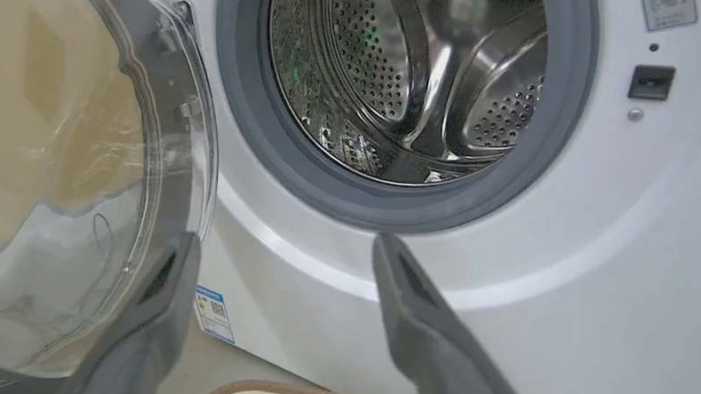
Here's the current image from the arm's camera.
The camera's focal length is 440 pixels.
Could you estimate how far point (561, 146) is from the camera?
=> around 14.0 in
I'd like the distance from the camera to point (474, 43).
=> around 27.7 in
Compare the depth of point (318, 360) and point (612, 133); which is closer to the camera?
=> point (612, 133)
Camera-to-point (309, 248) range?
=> around 20.5 in
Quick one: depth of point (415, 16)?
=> around 28.7 in
